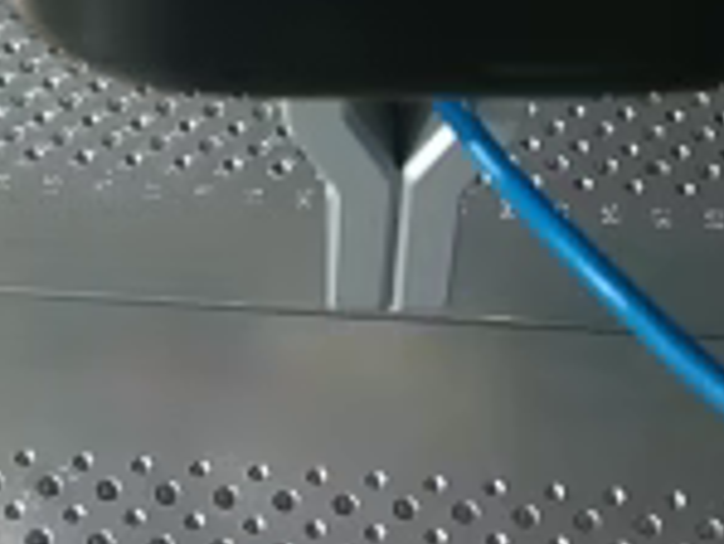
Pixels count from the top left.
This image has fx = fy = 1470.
- whats closer to the camera the spot at pixel <60, 463> or the spot at pixel <600, 230>
- Closer: the spot at pixel <60, 463>
- At what distance from the camera does the spot at pixel <721, 497> appear in centimeters?
- It's roughly 50.7 cm from the lens.
- Estimate how far from the lens the spot at pixel <114, 327> is. In centimeters, please.
- That's 53.4 cm.
- Distance, the spot at pixel <303, 381> to the spot at pixel <721, 497> in centimeters?
- Around 14.7 cm.
